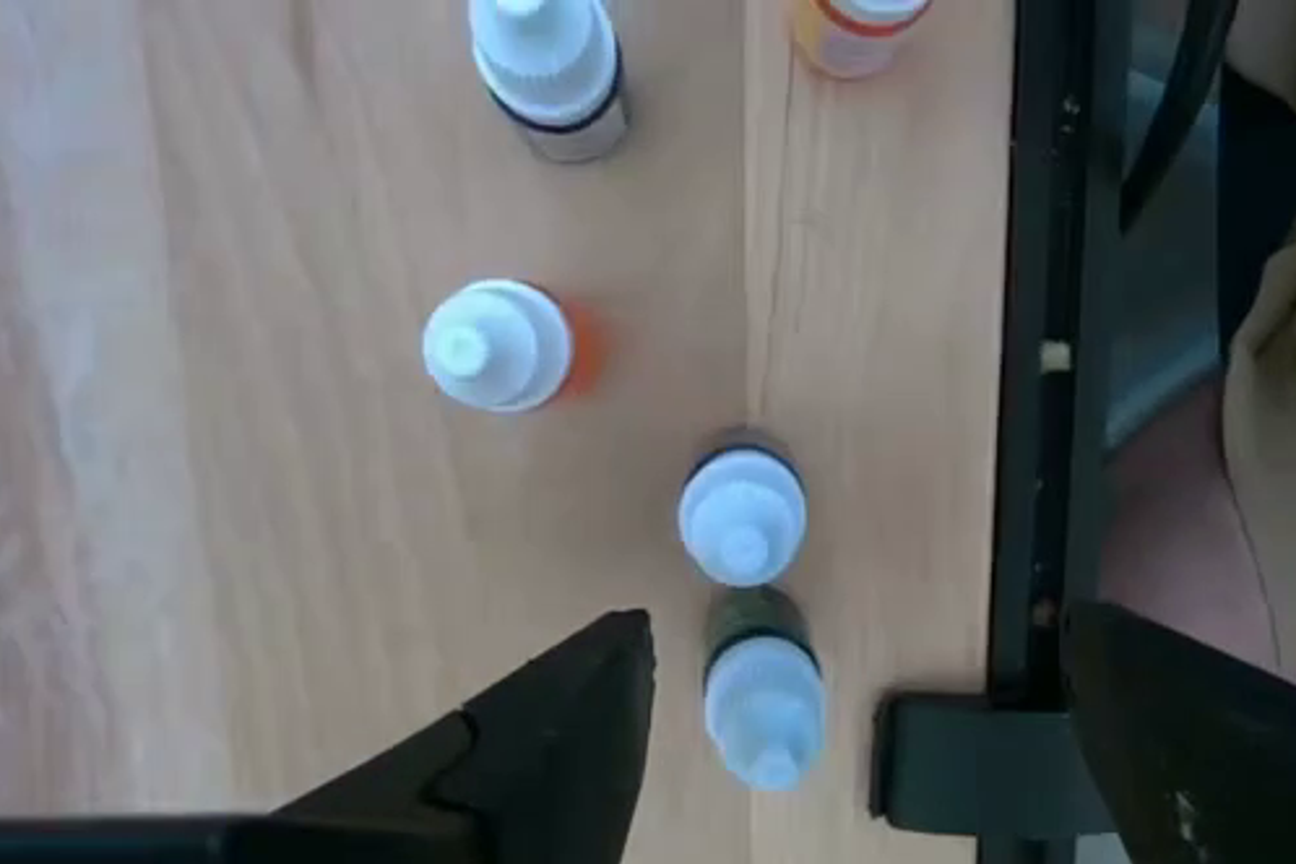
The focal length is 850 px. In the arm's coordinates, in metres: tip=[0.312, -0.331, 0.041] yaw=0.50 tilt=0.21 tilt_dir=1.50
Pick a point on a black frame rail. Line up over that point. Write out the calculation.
Black frame rail: pixel (1042, 310)
Spot straight below the gripper: (809, 552)
Error right in the picture ~ 0.040 m
Error up in the picture ~ 0.041 m
Picture right, in the arm's axes = (cos(yaw), sin(yaw)) = (cos(0.50), sin(0.50)) = (0.878, 0.479)
Picture up, in the arm's axes = (-sin(yaw), cos(yaw)) = (-0.479, 0.878)
Move = error right * picture right + error up * picture up = 0.040 * (0.878, 0.479) + 0.041 * (-0.479, 0.878) = (0.015, 0.055) m
New position = tip + move = (0.312, -0.331) + (0.015, 0.055) = (0.327, -0.276) m
Length of the move = sqrt(0.015**2 + 0.055**2) = 0.057 m
Lined up before moving (within 0.02 m)? 0.057 >= 0.02, so no
